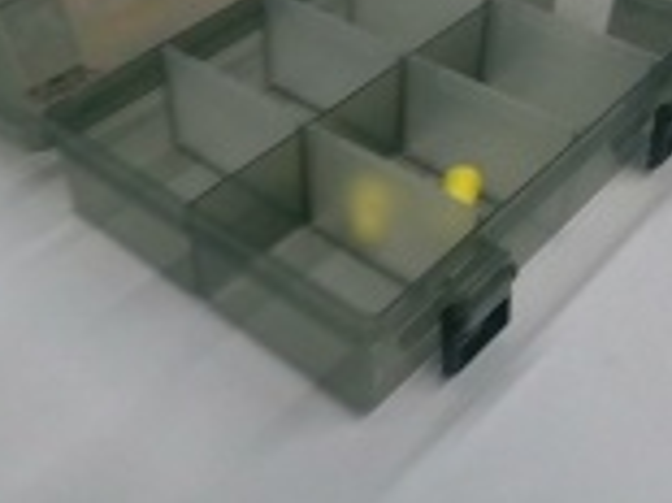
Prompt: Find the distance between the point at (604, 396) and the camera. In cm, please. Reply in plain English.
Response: 26.3 cm from the camera.

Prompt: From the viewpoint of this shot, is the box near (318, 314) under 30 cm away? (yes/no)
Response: yes

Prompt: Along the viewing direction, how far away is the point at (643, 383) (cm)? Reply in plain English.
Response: I'd estimate 26.7 cm.

